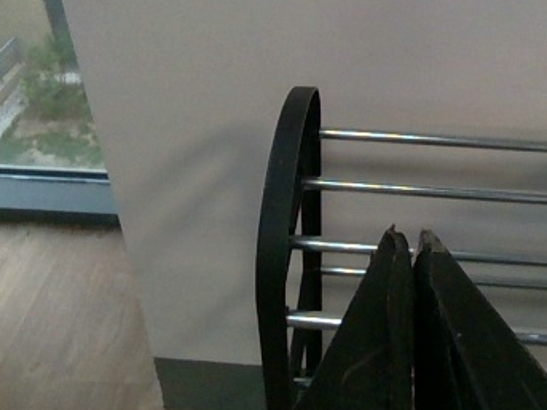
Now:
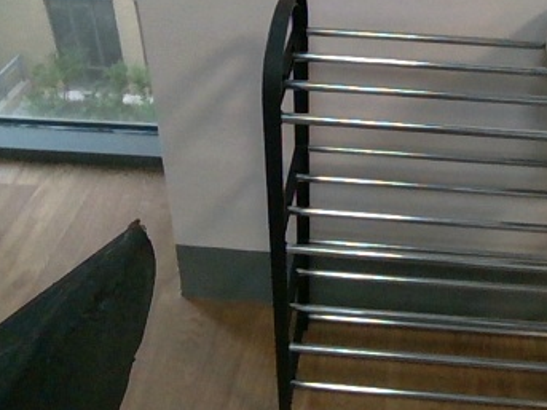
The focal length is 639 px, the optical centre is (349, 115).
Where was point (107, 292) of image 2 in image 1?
on the gripper
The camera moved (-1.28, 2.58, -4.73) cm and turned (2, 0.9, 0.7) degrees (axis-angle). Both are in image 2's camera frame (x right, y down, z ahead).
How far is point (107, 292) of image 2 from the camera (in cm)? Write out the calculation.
Same point in image 1: it moves with the camera, so can't triangulate
Estimated depth ≈ 8.4 cm
